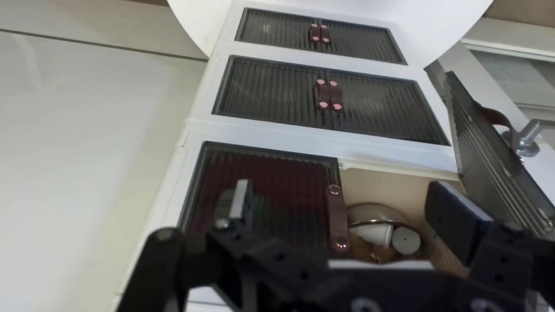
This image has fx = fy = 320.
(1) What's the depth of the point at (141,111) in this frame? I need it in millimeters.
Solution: Its depth is about 904mm.
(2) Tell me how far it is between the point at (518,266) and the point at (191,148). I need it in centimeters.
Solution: Approximately 39.0cm.
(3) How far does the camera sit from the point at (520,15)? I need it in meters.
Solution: It's roughly 1.624m from the lens.
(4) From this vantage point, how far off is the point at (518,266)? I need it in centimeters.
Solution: Approximately 8.9cm.
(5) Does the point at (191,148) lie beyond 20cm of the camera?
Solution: Yes
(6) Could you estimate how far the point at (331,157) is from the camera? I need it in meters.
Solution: I'd estimate 0.468m.
